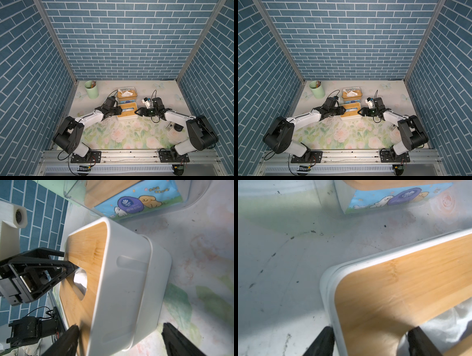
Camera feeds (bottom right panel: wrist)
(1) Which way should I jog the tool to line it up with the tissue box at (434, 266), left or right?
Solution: right
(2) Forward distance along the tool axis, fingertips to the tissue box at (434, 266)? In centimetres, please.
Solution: 2.5
